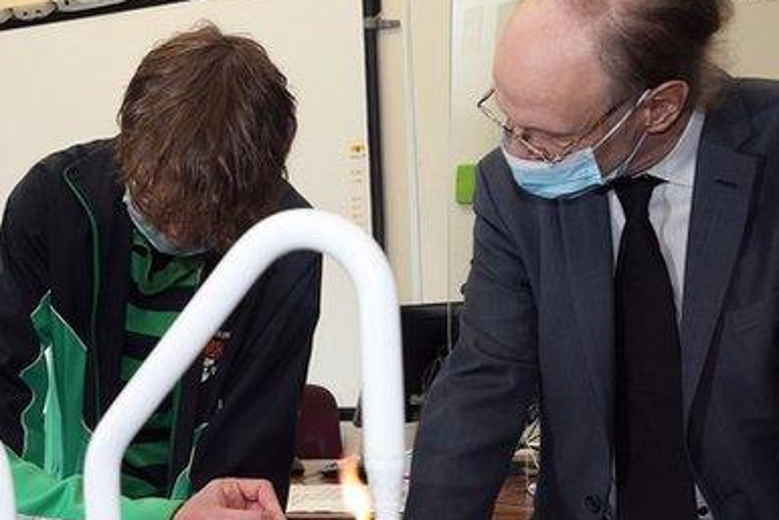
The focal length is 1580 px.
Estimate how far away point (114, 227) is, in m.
1.679
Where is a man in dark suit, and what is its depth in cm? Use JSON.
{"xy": [690, 379], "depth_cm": 141.3}
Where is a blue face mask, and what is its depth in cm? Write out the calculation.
Pixel: (571, 166)
Opposite edges: (518, 185), (646, 138)
Size in pixels = √((646 − 518)² + (185 − 138)²) = 136 px
True size ≈ 12.7 cm
Distance from the camera = focal length × true size ÷ size in pixels = 1580 × 12.7 ÷ 136 = 147.5 cm
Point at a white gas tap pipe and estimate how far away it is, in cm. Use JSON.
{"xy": [140, 409], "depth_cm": 80.7}
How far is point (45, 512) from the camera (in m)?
1.268
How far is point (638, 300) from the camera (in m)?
1.446
